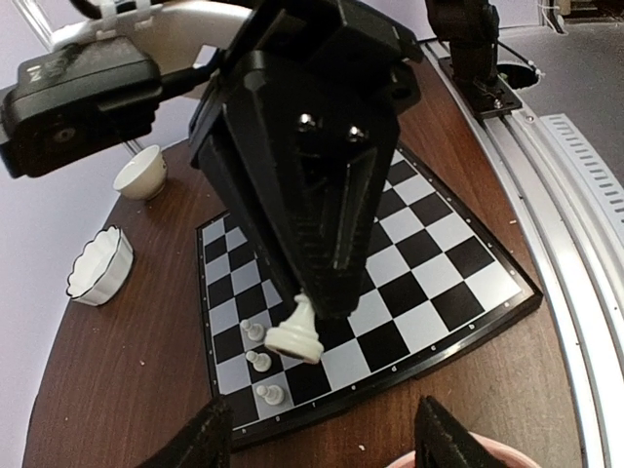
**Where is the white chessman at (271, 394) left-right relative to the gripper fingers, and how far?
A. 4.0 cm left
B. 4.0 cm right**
A

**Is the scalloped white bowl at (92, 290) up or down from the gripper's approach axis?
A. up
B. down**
B

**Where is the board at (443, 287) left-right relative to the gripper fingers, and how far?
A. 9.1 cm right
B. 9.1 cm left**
A

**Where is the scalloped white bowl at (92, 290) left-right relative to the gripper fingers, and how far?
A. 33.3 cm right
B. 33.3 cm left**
B

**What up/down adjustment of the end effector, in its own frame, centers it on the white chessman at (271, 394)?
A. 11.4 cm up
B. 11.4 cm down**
B

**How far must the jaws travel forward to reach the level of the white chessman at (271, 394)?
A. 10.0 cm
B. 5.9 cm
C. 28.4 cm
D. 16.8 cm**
A

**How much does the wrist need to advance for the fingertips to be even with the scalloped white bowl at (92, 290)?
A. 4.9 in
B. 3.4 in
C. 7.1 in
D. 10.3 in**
D

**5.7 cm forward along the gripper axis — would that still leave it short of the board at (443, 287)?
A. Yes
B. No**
A

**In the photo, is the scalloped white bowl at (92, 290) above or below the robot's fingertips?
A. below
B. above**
B

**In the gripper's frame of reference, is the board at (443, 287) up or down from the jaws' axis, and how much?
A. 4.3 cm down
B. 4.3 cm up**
A

